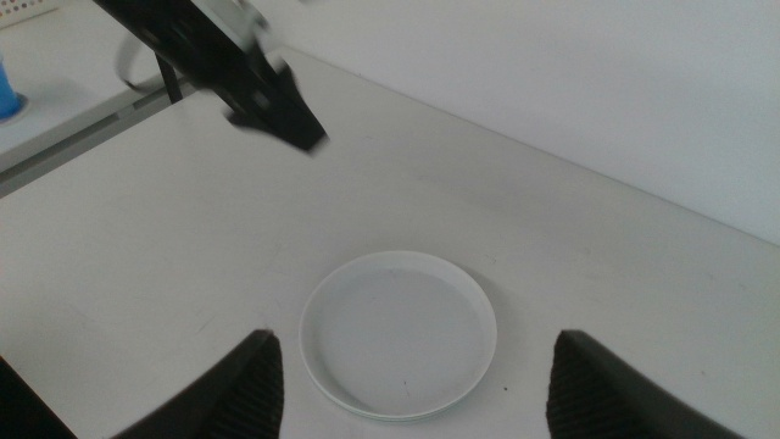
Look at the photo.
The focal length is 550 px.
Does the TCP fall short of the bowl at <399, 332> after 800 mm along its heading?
no
